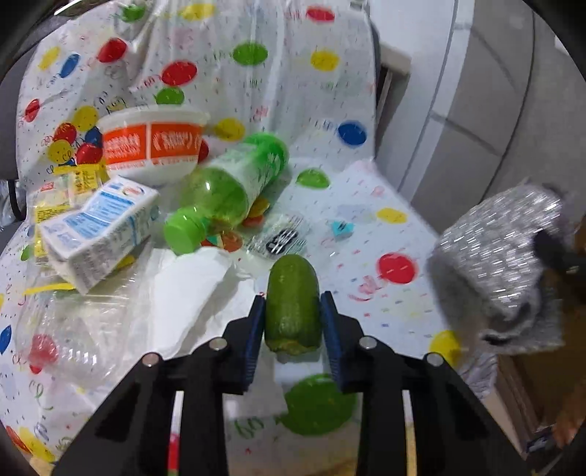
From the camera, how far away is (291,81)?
273mm

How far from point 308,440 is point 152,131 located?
27.4 cm

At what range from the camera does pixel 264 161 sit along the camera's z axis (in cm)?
23.4

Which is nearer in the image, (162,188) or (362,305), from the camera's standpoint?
(362,305)

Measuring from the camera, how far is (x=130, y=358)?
0.106m

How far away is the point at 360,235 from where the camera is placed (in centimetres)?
25.1

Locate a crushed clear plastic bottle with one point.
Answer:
[62,340]

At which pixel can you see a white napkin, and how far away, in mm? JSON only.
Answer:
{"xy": [190, 289], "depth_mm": 140}

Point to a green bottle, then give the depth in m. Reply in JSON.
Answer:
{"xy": [227, 190], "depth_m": 0.180}

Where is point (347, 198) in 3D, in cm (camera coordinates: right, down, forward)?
(7.9, -7.0, 31.2)

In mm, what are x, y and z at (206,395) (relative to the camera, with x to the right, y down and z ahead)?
(-26, 44, 53)

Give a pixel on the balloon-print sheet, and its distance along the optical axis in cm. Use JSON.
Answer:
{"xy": [366, 219], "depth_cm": 27.7}

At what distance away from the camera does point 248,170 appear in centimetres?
20.1

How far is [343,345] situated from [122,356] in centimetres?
13.8

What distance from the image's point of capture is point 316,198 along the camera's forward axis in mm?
302

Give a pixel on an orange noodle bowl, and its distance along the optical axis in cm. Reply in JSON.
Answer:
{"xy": [154, 143], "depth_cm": 16.8}

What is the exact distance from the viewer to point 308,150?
0.334 m

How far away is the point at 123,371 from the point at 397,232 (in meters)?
0.306

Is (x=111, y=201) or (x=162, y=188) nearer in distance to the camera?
(x=111, y=201)

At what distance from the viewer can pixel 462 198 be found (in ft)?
1.967

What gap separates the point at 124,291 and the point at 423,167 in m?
0.589

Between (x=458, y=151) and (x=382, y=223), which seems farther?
(x=458, y=151)

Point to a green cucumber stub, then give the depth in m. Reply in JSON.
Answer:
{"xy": [292, 298], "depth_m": 0.113}
